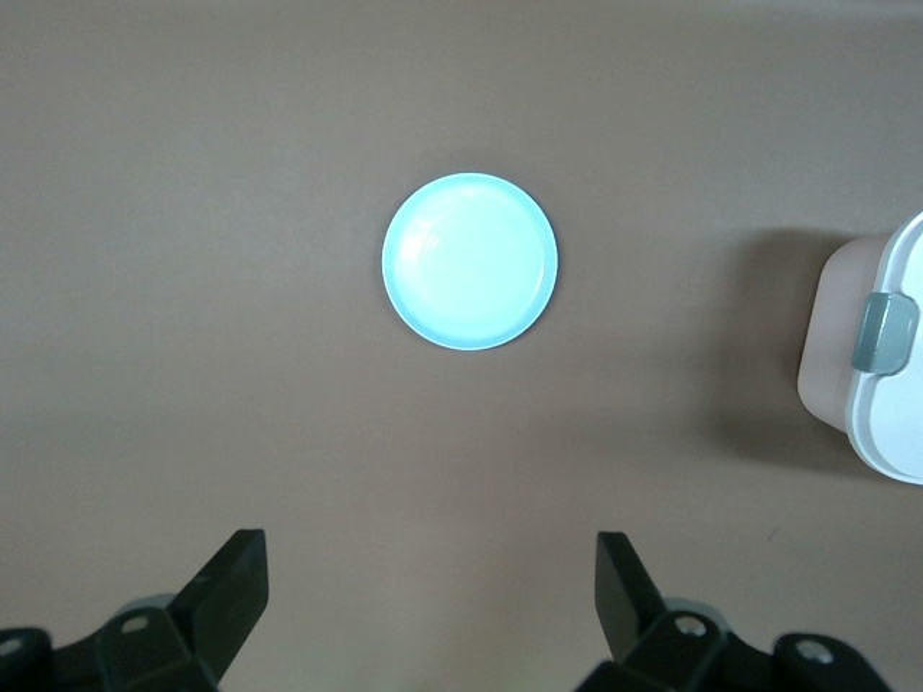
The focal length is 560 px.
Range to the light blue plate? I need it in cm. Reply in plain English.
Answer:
The depth is 60.2cm.
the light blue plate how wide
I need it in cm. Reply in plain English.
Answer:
Best guess: 18.6cm.
